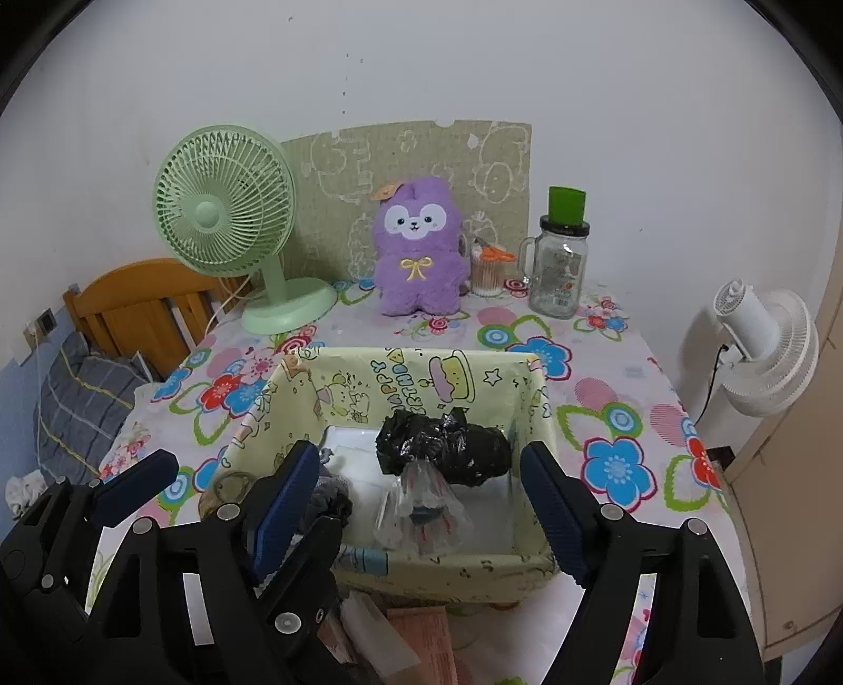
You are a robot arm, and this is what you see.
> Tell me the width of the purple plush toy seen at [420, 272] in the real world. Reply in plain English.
To fit around the purple plush toy seen at [420, 272], the fingers should spread 122 millimetres.
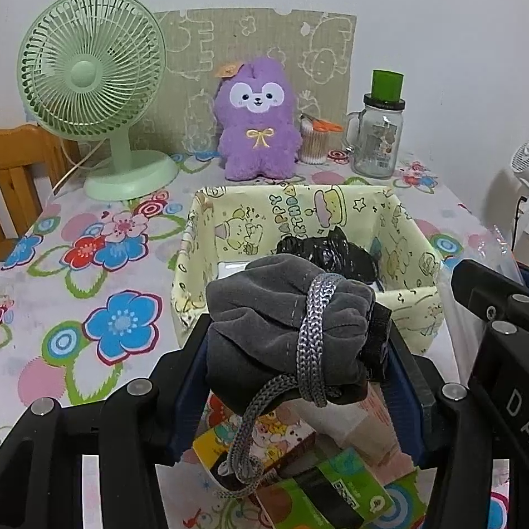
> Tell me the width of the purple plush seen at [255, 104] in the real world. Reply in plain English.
To fit around the purple plush seen at [255, 104], the fingers should spread 125 millimetres.
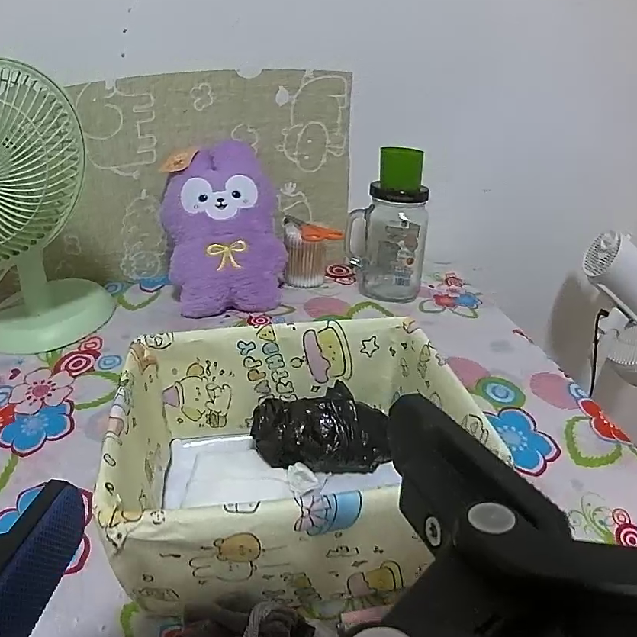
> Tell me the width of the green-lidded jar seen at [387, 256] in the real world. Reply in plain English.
To fit around the green-lidded jar seen at [387, 256], the fingers should spread 98 millimetres.
